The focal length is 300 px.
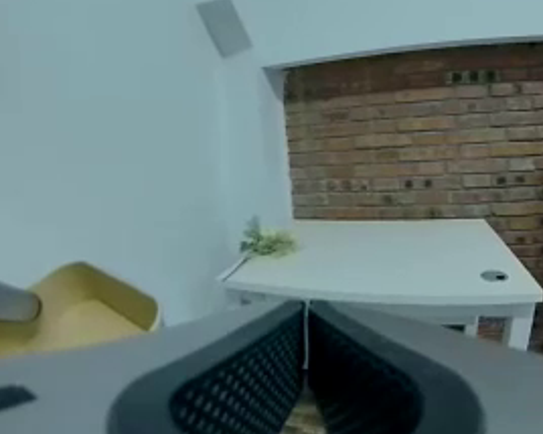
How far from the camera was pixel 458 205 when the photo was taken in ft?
3.51

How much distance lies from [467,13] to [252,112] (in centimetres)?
86.6

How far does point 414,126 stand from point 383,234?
0.44 meters

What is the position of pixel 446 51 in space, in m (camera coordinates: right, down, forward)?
(0.669, -0.619, 0.938)

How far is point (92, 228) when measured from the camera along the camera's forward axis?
722 millimetres

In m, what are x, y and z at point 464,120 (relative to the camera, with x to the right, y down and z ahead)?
(0.735, -0.348, 0.980)

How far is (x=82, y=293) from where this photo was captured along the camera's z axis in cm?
27.1

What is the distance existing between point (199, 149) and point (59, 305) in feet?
2.87

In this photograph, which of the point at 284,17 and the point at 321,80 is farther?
the point at 321,80

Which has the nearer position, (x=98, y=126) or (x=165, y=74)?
(x=98, y=126)

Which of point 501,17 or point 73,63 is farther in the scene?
point 501,17

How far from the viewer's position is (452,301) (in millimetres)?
606

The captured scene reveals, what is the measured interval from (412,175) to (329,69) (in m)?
0.56

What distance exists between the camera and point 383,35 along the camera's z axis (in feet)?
2.95

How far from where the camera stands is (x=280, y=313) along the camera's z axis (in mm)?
105

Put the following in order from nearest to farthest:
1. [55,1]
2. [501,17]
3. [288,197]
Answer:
[55,1], [501,17], [288,197]

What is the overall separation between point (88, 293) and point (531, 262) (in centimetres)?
141.1

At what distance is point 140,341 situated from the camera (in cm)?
8.4

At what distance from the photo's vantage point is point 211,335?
9.0 centimetres

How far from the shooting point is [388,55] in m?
1.04

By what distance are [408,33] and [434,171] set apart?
537 millimetres

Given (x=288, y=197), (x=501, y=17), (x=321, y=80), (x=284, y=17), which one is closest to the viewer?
(x=501, y=17)

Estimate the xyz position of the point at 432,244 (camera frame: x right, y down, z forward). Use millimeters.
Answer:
(501, 100, 890)
